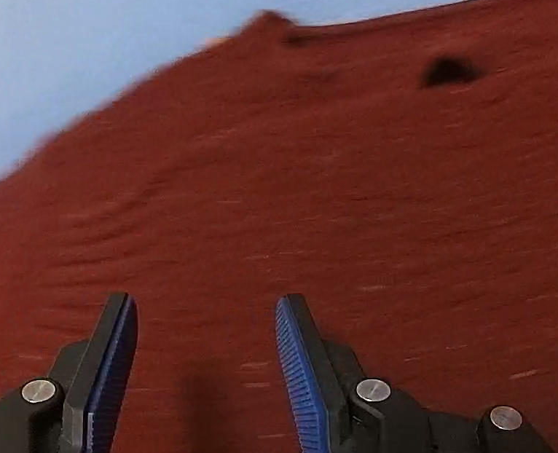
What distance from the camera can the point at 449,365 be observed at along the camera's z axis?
0.377ft

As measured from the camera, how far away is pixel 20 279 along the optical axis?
7.68 inches

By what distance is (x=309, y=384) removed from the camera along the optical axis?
0.09 m

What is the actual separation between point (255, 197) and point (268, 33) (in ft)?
0.27

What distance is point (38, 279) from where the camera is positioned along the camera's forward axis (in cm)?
18.9

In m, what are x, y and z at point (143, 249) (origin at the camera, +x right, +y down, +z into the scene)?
(-0.051, 0.009, 0.166)

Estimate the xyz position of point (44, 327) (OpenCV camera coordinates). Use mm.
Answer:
(-99, 46, 173)

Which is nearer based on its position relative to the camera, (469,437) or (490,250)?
(469,437)

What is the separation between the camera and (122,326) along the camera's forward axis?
0.10 metres

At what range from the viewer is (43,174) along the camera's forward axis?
0.742 feet

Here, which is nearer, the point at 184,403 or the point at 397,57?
the point at 184,403

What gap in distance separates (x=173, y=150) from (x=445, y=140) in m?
0.11

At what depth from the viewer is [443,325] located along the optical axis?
0.12 metres

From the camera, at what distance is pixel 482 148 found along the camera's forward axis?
133 mm

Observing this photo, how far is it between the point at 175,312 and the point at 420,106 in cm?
11.1

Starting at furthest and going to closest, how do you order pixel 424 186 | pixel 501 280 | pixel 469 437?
pixel 424 186
pixel 501 280
pixel 469 437

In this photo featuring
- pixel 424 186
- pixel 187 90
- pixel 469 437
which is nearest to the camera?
pixel 469 437

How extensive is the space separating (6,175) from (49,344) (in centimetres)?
13.8

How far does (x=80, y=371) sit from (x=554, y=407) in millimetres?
117

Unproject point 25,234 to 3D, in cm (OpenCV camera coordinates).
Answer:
(-13.1, 0.6, 20.8)

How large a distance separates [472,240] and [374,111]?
2.34 inches

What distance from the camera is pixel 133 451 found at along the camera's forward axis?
5.43 inches
